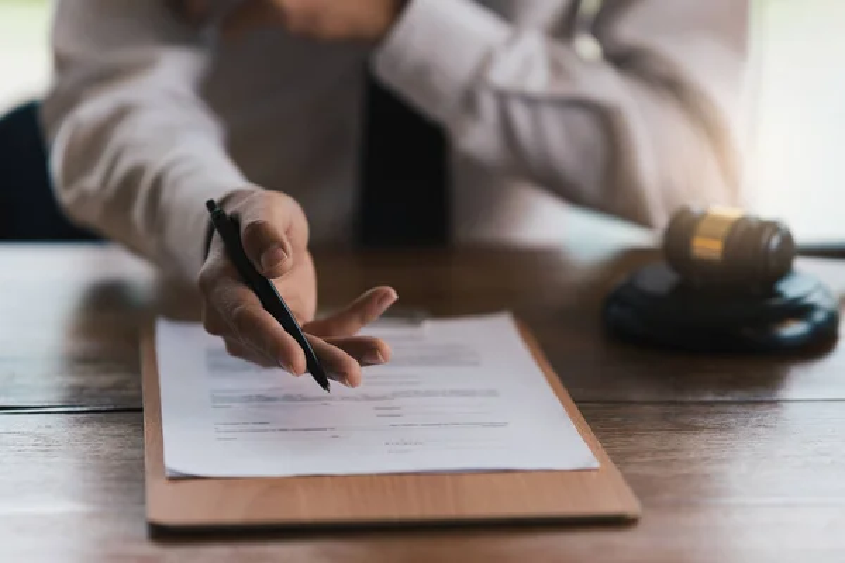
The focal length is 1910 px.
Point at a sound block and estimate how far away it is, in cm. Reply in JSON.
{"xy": [721, 314], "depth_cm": 113.8}
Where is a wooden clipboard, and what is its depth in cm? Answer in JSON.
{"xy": [382, 490], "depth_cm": 90.2}
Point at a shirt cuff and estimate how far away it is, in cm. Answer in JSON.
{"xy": [195, 217], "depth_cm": 122.2}
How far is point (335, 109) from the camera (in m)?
1.623
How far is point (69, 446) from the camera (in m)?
0.967
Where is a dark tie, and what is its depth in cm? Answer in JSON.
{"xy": [402, 175], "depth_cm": 149.0}
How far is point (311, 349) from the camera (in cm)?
98.5
